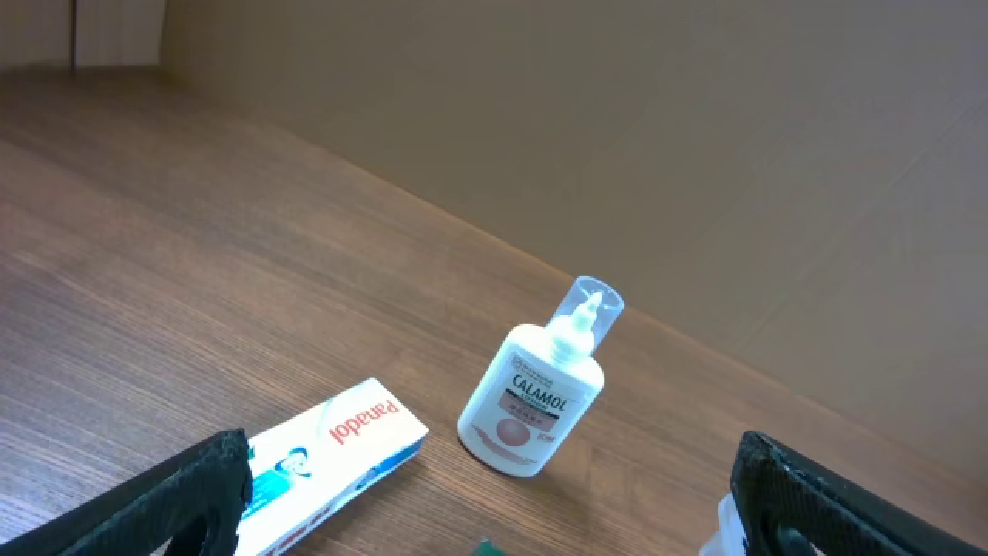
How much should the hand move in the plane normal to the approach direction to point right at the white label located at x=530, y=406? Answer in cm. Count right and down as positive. 2.1, 12.4
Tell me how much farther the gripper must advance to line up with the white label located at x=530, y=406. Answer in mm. 160
